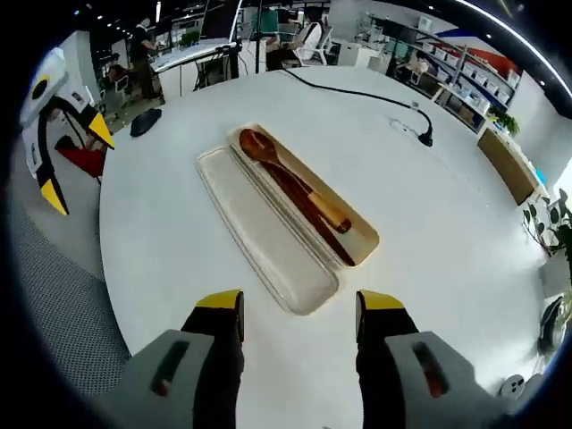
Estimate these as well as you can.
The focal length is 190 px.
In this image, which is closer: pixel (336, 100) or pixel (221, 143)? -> pixel (221, 143)
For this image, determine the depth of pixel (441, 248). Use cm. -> approx. 18.8 centimeters
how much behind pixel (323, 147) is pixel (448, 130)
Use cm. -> approx. 15.2 centimeters
